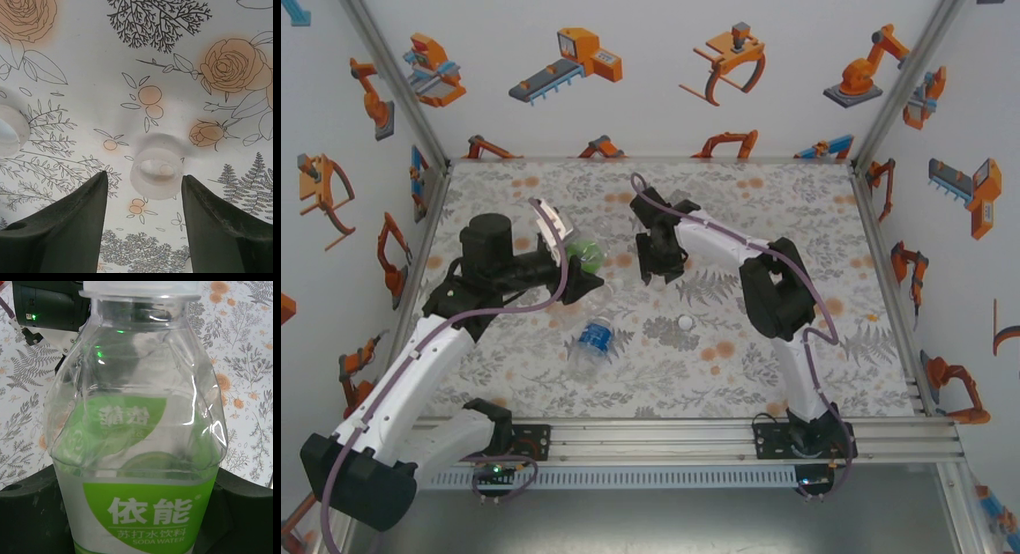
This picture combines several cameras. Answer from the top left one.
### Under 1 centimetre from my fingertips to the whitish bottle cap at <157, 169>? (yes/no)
No

